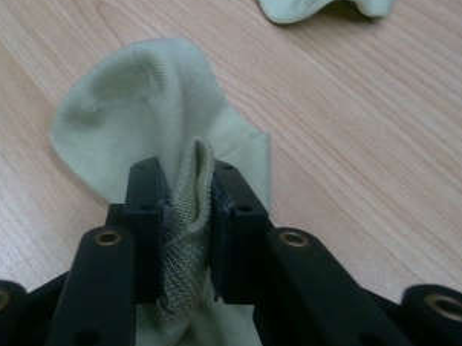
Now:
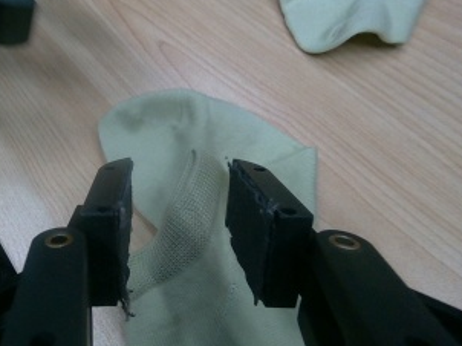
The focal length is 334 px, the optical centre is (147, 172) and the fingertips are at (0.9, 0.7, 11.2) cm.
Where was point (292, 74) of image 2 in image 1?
[257, 48]
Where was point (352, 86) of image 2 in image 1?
[325, 65]
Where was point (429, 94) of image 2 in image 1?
[409, 78]
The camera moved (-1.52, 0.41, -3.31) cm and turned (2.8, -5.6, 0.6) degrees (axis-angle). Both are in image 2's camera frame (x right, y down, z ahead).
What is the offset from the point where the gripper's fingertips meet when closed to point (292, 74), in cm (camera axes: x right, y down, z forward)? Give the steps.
Match in image 1: (257, 48)
Lens distortion: small
With the camera's turn undone = (257, 48) rotated by (-2.8, 5.6, -0.6) degrees = (291, 61)
Shift in y = 61 - 74 = -13 px
Pixels from centre = 61 - 172 = -111 px
Depth = (focal length × move down - pixels from centre × move ahead) / shift = (334 × 0.41 - (-111) × (-3.31)) / (-13) = (136.94 - 367.41) / (-13) = -230.47 / (-13) = 17.7 cm
Right of the camera ≈ 7.8 cm
Down from the camera ≈ -5.3 cm
Offset = (right, down, depth) - fingertips = (7.8, -5.3, 17.7) - (0.9, 0.7, 11.2) = (6.9, -6.0, 6.5) cm
Is that point where the fingertips would close? no
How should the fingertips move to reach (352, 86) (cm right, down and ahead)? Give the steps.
Match in image 1: (325, 65)
Lens distortion: small
With the camera's turn undone = (325, 65) rotated by (-2.8, 5.6, -0.6) degrees = (365, 75)
Shift in x = 365 - 352 = 13 px
Pixels from centre = 365 - 147 = 218 px
Depth = (focal length × move right - pixels from centre × move ahead) / shift = (334 × (-1.52) - 218 × (-3.31)) / 13 = (-507.68 - (-721.58)) / 13 = 213.9 / 13 = 16.5 cm
Right of the camera = (x - centre x) × depth / focal length = (352 - 147) × 16.5 / 334 = 10.1 cm
Down from the camera = (y - centre y) × depth / focal length = (86 - 172) × 16.5 / 334 = -4.2 cm
Offset = (right, down, depth) - fingertips = (10.1, -4.2, 16.5) - (0.9, 0.7, 11.2) = (9.2, -4.9, 5.3) cm
Is that point where the fingertips would close? no
